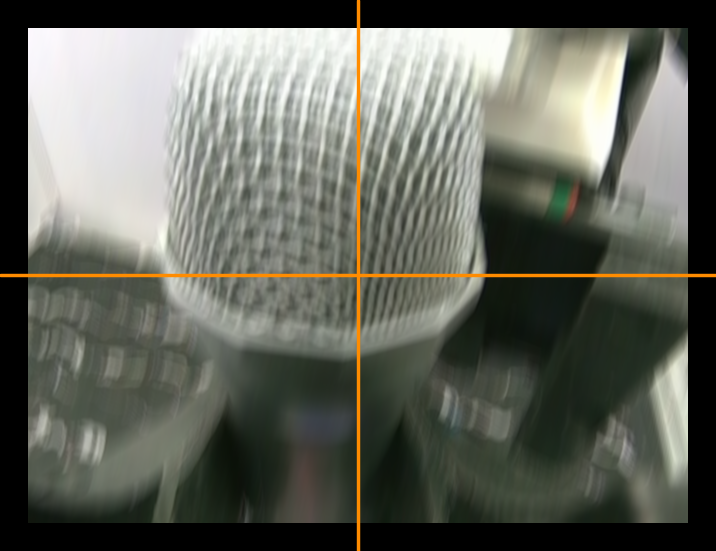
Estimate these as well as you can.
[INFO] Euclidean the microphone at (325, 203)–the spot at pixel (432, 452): 4.4 centimeters
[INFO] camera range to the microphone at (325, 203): 6.5 centimeters
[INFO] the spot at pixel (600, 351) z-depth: 12.6 centimeters
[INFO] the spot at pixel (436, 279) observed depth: 7.5 centimeters
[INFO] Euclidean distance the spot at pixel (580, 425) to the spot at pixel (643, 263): 4.5 centimeters
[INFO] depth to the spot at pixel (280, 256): 6.7 centimeters
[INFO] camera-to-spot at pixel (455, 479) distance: 7.3 centimeters
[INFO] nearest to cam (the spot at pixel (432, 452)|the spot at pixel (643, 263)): the spot at pixel (432, 452)
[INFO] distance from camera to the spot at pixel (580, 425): 14.0 centimeters
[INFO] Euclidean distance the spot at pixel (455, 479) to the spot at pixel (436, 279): 2.7 centimeters
